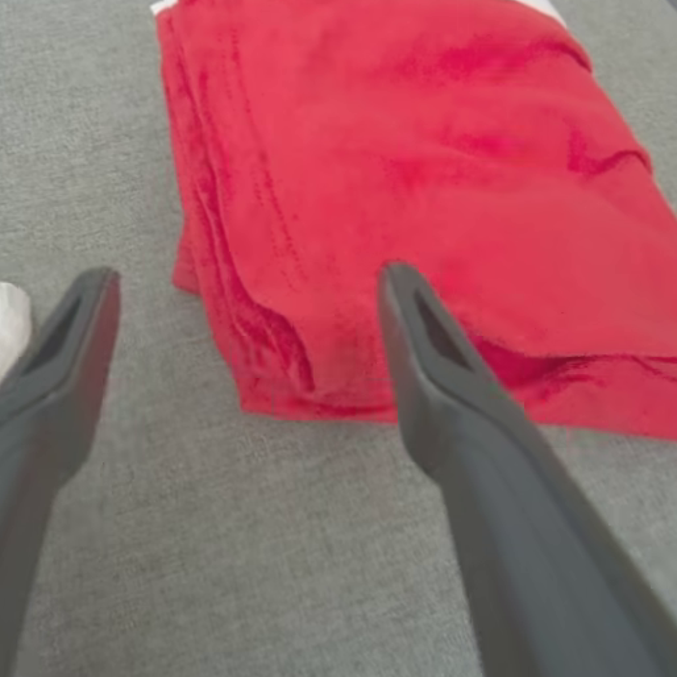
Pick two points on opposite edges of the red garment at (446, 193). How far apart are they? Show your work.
Real size ≈ 16.0 cm
Edge pixels: (178, 177), (668, 207)
Size in pixels = √((668 − 178)² + (207 − 177)²) = 491 px
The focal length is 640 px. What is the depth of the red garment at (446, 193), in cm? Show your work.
Depth = focal length × real size / size in pixels = 640 × 16.0 / 491 = 20.9 cm
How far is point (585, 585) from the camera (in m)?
0.060
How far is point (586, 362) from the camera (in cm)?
17.2
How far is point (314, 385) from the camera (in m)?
0.152
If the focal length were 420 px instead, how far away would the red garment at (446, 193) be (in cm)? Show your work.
Depth = focal length × real size / size in pixels = 420 × 16.0 / 491 = 13.7 cm
